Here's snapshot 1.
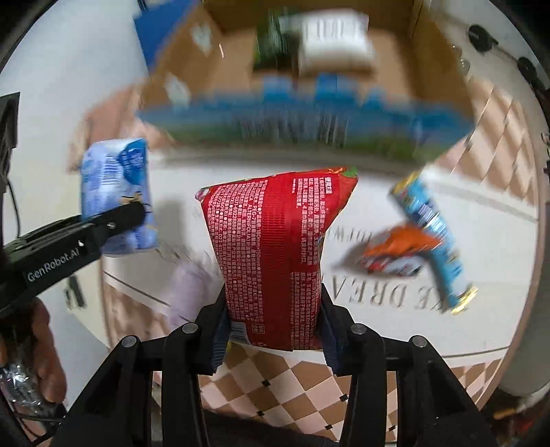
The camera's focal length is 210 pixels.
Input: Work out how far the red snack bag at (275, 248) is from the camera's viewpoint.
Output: 79mm.
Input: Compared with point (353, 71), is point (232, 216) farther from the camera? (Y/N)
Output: N.
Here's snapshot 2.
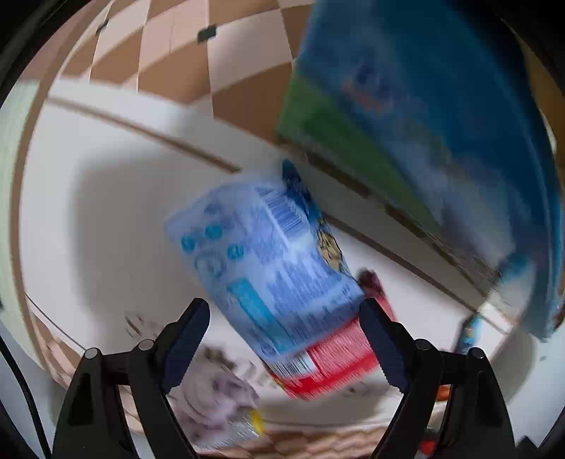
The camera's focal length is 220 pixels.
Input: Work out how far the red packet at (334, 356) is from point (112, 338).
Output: 156mm.
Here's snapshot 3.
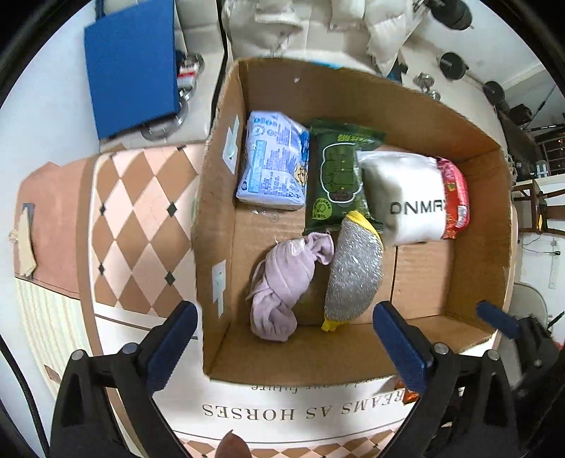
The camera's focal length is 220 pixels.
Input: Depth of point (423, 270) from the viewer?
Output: 248mm.
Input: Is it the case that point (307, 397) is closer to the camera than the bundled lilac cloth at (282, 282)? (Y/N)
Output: N.
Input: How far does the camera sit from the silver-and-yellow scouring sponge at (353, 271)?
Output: 195mm.
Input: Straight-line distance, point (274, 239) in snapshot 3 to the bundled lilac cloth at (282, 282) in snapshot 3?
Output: 58mm.
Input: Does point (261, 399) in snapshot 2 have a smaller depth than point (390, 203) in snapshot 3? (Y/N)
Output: Y.
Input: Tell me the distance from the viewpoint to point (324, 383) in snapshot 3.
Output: 138mm.
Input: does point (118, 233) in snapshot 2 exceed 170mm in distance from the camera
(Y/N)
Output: N.
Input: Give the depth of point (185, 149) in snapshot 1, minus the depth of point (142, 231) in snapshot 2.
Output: 175mm.
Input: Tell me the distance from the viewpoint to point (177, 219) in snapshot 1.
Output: 273mm.
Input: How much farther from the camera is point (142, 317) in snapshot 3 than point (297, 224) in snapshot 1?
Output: 145mm.
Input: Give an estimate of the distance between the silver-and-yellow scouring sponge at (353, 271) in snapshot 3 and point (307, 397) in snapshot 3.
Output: 198mm.
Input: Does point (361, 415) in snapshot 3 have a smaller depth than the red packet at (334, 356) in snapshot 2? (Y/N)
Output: N.
